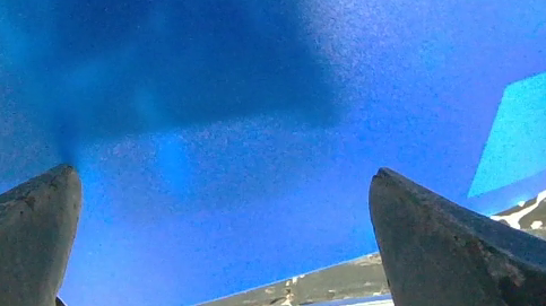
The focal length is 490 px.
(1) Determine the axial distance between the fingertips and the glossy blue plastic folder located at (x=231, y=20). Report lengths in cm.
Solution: Estimated 3.7 centimetres.
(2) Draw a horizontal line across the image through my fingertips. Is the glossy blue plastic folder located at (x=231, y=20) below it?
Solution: No.
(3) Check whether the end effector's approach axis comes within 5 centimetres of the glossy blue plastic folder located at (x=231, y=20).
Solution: yes
